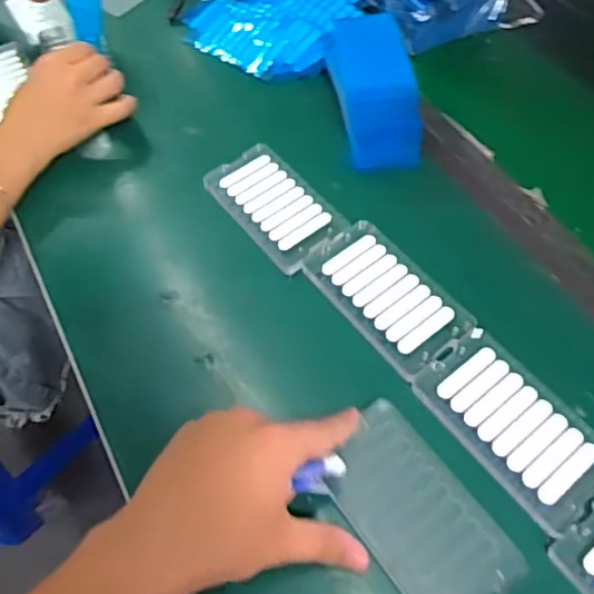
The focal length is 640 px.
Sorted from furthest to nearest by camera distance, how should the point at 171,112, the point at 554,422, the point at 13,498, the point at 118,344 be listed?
the point at 13,498 > the point at 171,112 > the point at 118,344 > the point at 554,422

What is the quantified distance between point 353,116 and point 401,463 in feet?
0.979

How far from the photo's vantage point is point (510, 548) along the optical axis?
40.0 cm

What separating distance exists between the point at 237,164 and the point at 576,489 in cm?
35.2

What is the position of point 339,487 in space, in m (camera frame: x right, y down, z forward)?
(0.026, 0.113, 0.413)

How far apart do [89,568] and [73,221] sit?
291 mm

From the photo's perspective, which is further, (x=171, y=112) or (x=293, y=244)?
(x=171, y=112)

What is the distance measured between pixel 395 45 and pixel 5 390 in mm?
608

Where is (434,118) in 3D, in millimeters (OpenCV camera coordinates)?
(130, -171, 588)

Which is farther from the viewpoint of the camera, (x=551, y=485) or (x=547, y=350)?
(x=547, y=350)

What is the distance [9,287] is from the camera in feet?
2.379

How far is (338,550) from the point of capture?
0.393 m

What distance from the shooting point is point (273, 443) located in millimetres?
367

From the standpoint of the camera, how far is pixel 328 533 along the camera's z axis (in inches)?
15.40

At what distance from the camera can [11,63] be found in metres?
0.641

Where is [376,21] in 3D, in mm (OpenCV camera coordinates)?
(75, -259, 567)

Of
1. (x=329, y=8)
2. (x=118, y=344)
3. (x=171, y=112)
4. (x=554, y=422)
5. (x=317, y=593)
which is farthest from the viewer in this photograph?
(x=329, y=8)

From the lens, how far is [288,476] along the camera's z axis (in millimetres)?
370

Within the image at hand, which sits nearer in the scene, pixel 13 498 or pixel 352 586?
pixel 352 586

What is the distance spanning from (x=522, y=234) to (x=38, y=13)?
538 mm

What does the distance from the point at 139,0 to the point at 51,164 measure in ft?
0.953

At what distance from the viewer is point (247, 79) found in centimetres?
61.6

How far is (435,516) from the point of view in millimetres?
408
